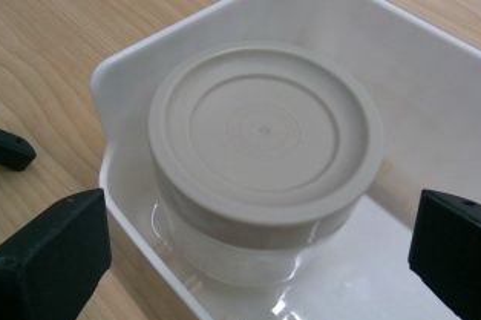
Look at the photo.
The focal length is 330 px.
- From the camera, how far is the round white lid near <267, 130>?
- 12 centimeters
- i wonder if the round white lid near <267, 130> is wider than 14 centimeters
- no
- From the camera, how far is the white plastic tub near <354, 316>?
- 17 centimeters
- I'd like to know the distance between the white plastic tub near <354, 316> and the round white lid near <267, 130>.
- 11 centimeters
